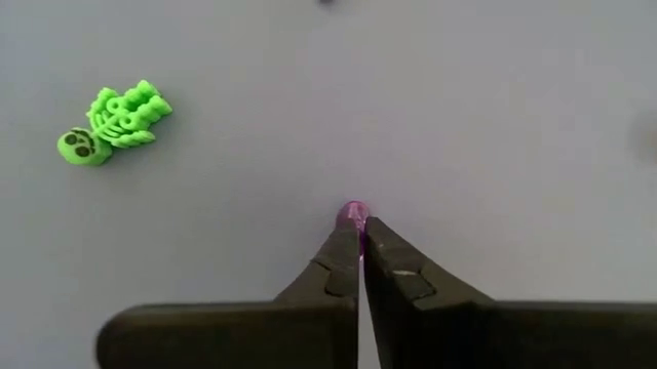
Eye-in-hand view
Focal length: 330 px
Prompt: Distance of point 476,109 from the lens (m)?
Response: About 0.135 meters

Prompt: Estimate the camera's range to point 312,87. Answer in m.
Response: About 0.126 meters

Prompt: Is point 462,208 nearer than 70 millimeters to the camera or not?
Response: No

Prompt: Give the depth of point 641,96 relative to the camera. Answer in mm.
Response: About 145 millimeters

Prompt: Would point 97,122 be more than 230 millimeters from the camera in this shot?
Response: No

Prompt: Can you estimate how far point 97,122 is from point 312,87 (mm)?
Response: About 73 millimeters

